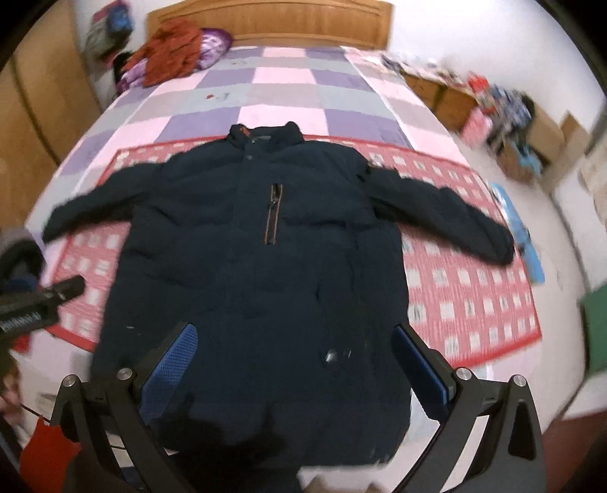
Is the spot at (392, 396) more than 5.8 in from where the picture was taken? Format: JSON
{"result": true}
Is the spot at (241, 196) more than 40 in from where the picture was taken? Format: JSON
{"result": false}
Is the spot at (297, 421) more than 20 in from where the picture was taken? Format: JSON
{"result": false}
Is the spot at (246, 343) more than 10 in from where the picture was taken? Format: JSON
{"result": true}
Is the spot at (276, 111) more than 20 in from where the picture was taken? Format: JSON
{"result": true}
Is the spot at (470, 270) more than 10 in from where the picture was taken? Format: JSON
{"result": true}
